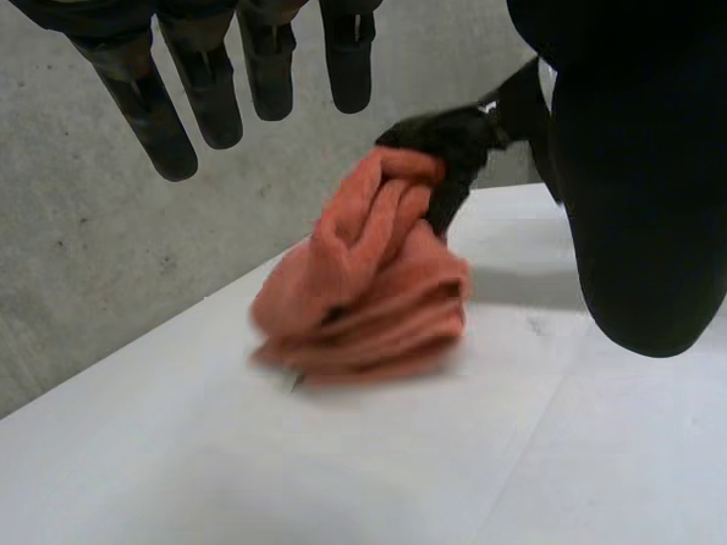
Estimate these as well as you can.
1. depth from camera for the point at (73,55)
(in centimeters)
58.1
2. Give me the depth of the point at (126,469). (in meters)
0.366
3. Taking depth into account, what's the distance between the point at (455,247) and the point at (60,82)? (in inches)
20.3
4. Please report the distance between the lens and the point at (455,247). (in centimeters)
60.1
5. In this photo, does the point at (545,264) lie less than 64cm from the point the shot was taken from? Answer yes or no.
Yes.
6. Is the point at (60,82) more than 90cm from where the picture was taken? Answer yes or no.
No.
